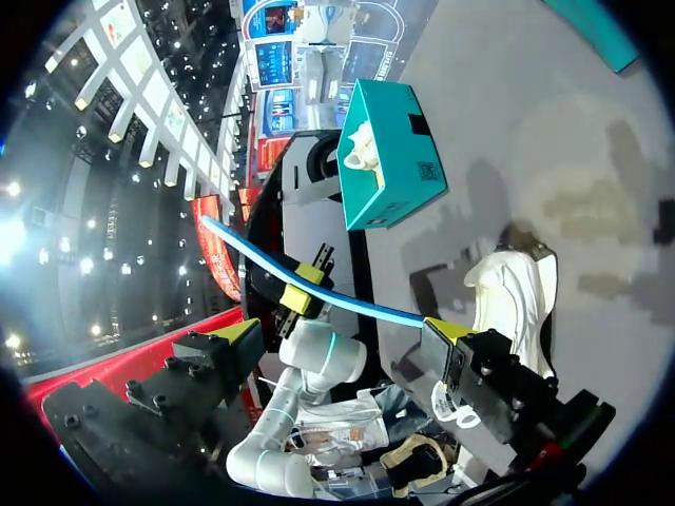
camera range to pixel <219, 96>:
18 feet
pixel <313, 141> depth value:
10 feet
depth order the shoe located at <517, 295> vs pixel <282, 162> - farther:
pixel <282, 162>
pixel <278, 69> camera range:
16 feet
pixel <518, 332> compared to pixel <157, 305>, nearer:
pixel <518, 332>
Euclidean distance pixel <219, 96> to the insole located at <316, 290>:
27 feet
